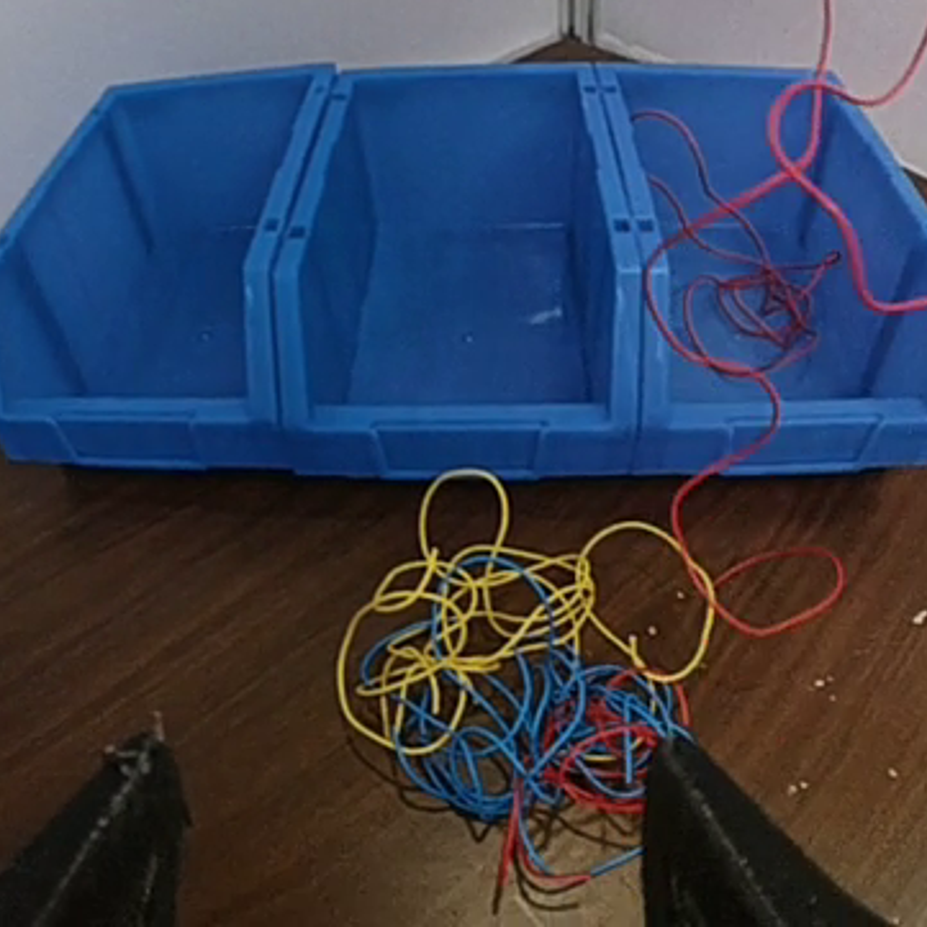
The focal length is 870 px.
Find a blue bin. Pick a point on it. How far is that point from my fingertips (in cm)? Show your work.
Where the fingertips would meet: at (411, 784), depth ≈ 9.3 cm
Blue bin: at (458, 265), depth ≈ 53.1 cm
Forward = object depth − fingertip depth = 53.1 − 9.3 = 43.8 cm
Right of the fingertips ≈ 3.4 cm
Down from the fingertips ≈ -9.7 cm
Total distance = √(forward² + right² + down²) = √(43.8² + 3.4² + (-9.7)²) = 45.0 cm
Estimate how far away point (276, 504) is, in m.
0.407
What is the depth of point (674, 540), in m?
0.370
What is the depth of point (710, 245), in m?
0.520
